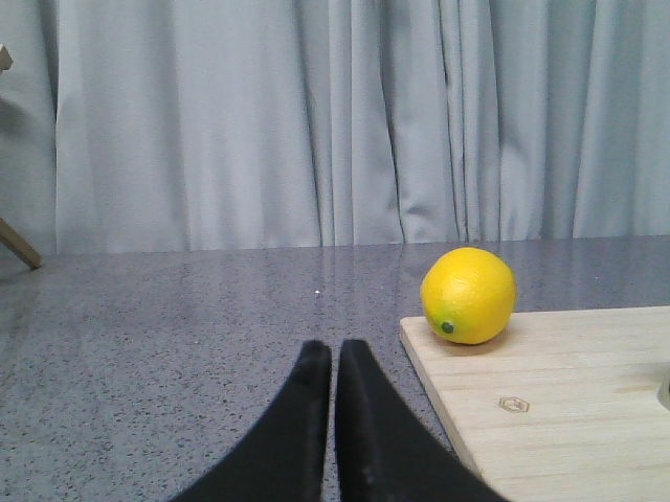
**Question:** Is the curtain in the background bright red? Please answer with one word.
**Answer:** No

**Question:** the lemon near x=468, y=296, width
**Answer:** 69 mm

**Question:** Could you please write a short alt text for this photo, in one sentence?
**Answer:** A rounded yellow object rests on a pale wooden board on a dark speckled surface, with light grey curtains behind.

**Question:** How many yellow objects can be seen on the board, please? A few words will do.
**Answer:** Just one

